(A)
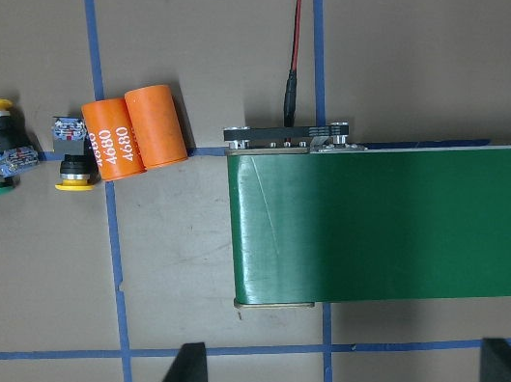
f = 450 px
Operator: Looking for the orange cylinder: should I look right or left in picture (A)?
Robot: left
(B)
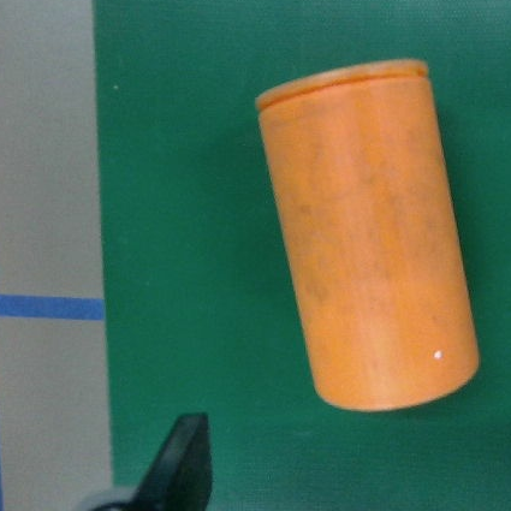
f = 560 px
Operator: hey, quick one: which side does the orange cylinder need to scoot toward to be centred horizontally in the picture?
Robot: left
